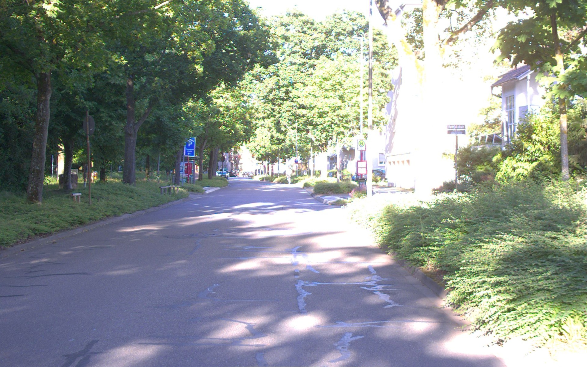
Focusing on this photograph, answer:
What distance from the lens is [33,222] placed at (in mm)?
23154

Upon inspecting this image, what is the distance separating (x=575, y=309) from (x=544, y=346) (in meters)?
0.42

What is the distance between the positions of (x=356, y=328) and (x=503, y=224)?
2.90 meters

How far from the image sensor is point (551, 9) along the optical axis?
13204mm

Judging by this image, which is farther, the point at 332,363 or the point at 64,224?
the point at 64,224

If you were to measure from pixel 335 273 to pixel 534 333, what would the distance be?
6985 millimetres

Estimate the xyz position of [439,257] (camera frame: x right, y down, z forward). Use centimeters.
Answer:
(205, 107, 1452)

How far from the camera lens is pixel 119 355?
8.55m

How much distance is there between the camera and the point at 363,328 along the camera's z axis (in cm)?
1041

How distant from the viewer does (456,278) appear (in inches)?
470

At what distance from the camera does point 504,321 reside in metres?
9.07

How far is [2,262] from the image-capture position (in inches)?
721

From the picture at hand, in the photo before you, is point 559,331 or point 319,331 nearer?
point 559,331

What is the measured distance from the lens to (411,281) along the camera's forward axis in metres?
14.7

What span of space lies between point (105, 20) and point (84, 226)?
19.0ft

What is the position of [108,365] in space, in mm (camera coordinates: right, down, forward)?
(-1432, 1441, 8189)

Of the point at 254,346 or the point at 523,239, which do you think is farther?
the point at 523,239

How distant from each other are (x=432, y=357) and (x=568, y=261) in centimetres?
166

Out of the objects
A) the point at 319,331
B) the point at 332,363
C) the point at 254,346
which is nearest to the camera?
the point at 332,363

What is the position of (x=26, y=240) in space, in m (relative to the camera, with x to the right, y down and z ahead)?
(-5.33, 1.21, 21.04)

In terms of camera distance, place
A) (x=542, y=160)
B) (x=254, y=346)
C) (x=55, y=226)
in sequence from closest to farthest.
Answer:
1. (x=254, y=346)
2. (x=55, y=226)
3. (x=542, y=160)

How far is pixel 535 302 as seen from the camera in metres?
9.09

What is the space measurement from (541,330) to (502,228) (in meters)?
3.18
